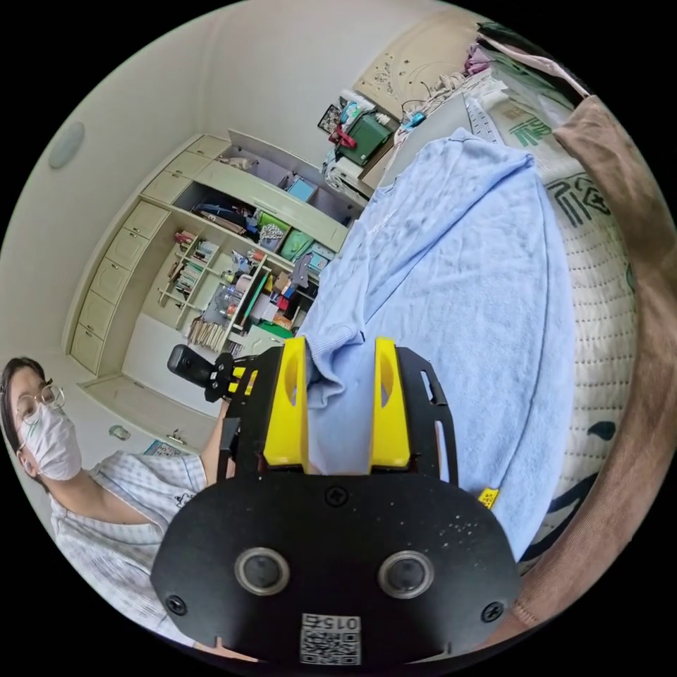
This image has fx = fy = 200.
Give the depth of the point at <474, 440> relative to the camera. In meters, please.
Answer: 0.10
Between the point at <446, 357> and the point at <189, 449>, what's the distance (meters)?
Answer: 2.34
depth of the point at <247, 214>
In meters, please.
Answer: 2.18
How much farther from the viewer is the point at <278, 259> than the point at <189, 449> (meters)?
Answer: 0.78
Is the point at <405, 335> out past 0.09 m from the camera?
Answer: yes
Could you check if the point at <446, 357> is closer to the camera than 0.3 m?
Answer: yes
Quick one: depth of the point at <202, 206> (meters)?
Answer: 1.85
